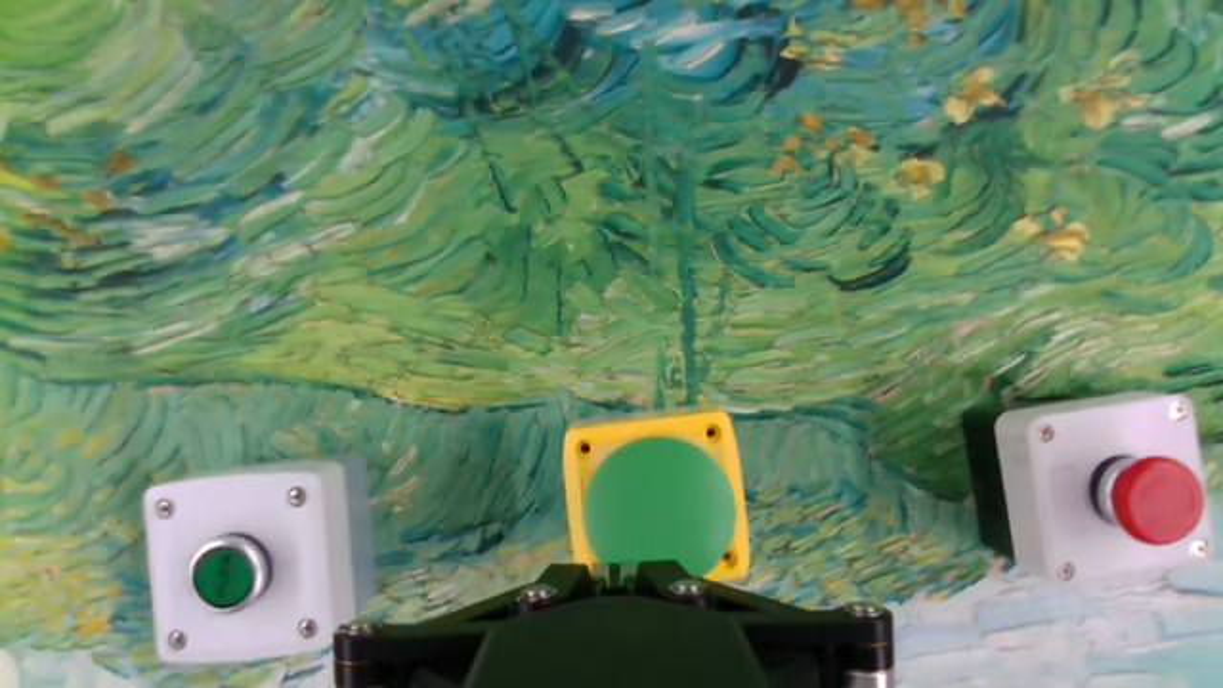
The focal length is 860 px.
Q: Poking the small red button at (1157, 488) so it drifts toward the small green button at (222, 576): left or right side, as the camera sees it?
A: Right
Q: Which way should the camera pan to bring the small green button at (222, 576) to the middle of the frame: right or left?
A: Left
